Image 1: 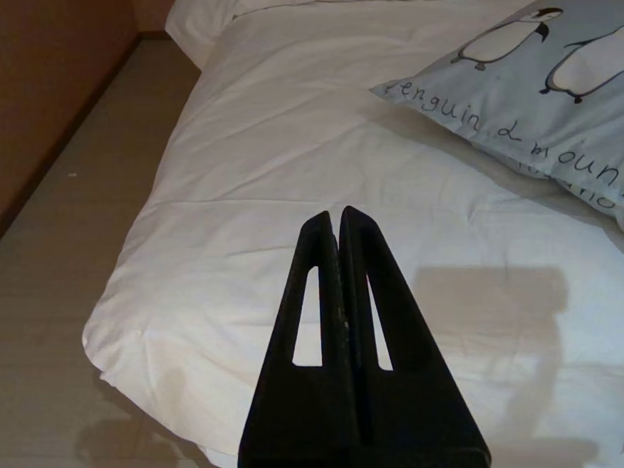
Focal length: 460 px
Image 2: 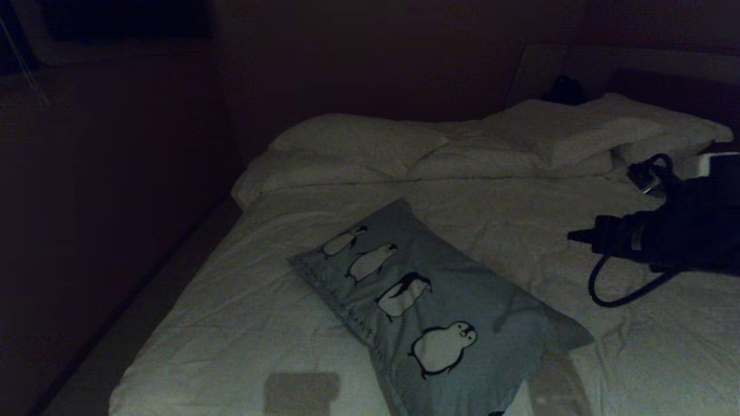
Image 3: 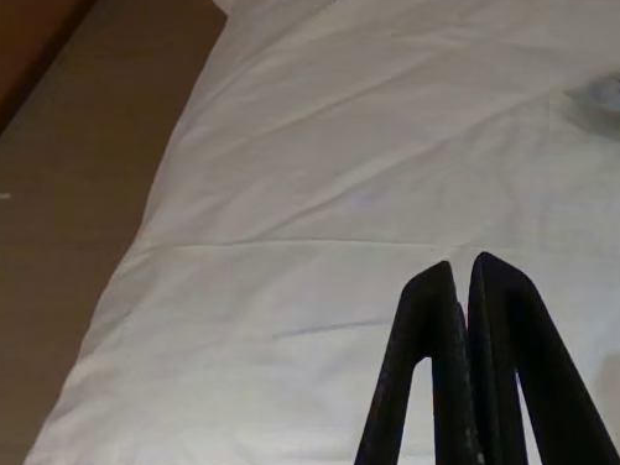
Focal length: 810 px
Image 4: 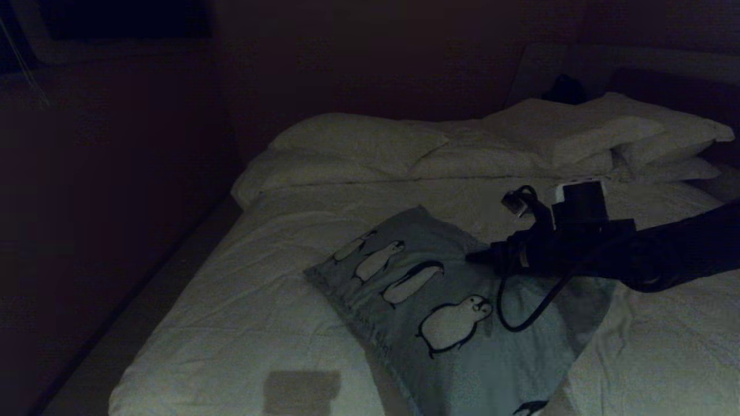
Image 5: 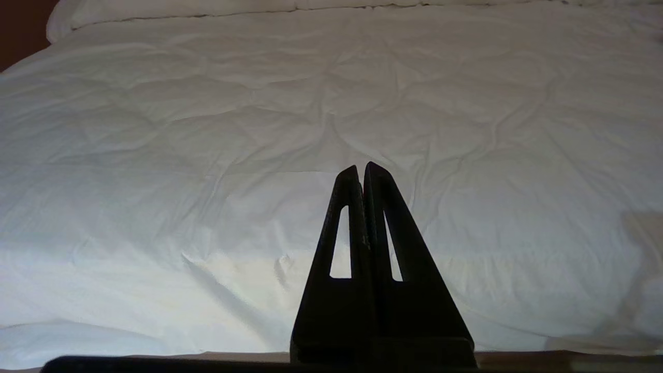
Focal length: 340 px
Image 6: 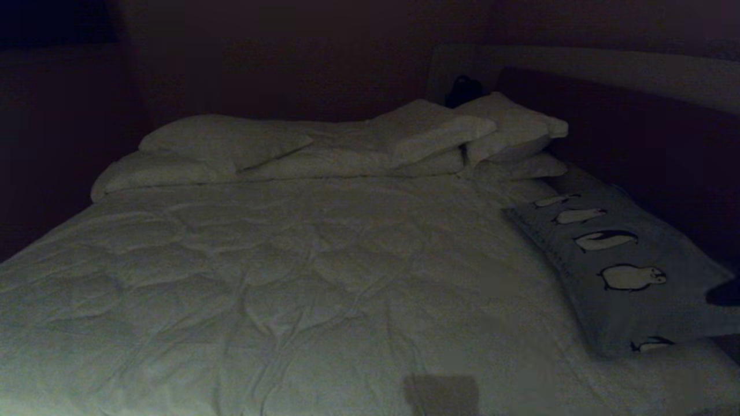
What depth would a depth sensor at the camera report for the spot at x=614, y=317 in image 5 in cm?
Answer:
46.9
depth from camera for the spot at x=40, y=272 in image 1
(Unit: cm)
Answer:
122.4
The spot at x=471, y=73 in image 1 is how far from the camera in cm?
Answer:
55.5
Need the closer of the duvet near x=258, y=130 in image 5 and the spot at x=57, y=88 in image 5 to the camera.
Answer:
duvet near x=258, y=130 in image 5
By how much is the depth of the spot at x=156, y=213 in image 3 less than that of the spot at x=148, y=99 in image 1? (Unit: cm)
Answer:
123.5
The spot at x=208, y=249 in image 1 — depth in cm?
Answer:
48.5
